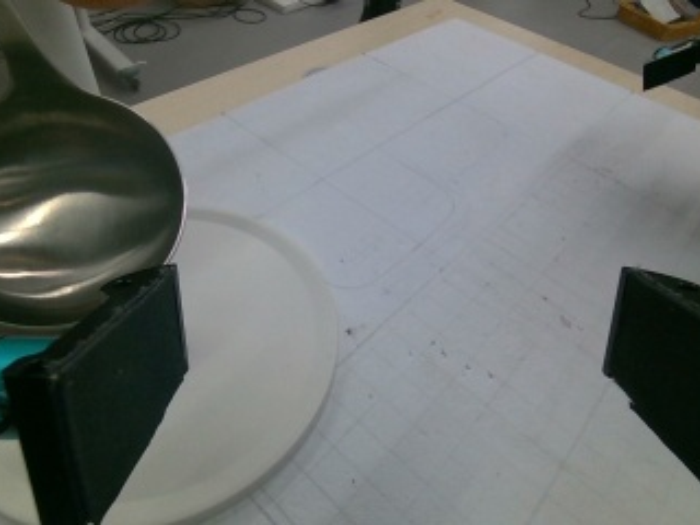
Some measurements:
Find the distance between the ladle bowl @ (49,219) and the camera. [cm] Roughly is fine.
13 centimeters

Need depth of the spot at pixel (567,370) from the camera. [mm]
293 millimeters

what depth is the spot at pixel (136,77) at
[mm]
1603 millimeters

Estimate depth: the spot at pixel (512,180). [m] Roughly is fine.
0.42 meters

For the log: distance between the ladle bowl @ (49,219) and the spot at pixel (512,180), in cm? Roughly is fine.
37 centimeters

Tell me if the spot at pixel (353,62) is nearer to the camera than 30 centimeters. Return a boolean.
false

